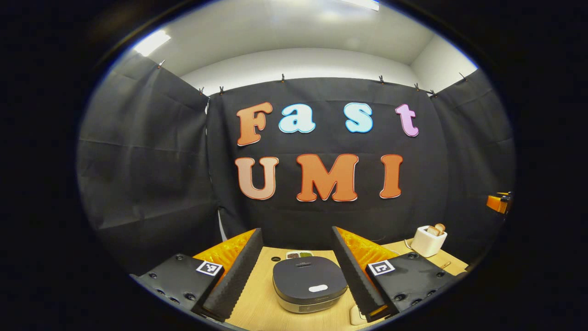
point x=369, y=124 observed depth ... 81.7 centimeters
the pale wall at x=298, y=62 camera range ... 96.3 centimeters
point x=274, y=215 distance to camera ... 90.0 centimeters
point x=271, y=201 z distance from camera ... 90.6 centimeters
point x=250, y=156 depth (from camera) ... 94.4 centimeters
depth reading for point x=201, y=123 ... 93.1 centimeters
